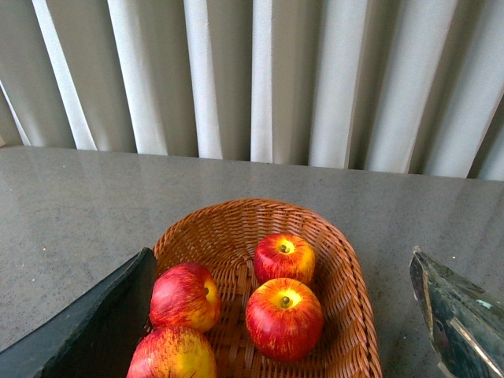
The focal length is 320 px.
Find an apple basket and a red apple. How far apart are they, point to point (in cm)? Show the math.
Apple basket: at (219, 235), depth ≈ 43.5 cm
Red apple: at (284, 255), depth ≈ 33.4 cm
Difference in the image plane ≈ 8.0 cm
Depth difference = 43.5 - 33.4 = 10.1 cm
Total distance = √(difference in the image plane² + depth difference²) = √(8.0² + 10.1²) = 12.9 cm
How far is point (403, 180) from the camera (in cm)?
64.6
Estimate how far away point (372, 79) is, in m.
0.609
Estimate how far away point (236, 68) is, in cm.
61.9
